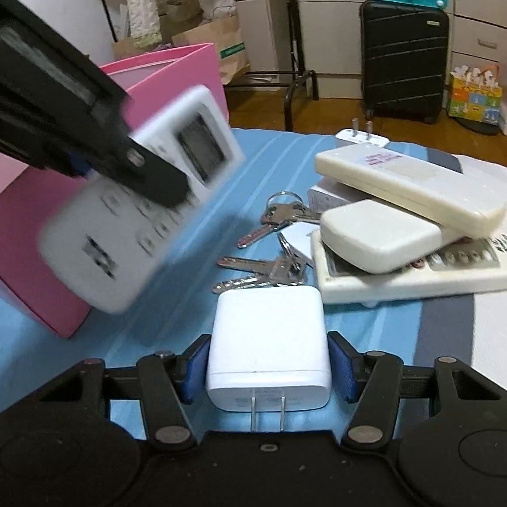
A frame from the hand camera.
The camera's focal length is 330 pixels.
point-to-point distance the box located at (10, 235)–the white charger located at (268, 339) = 0.149 metres
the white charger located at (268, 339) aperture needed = 0.047 metres
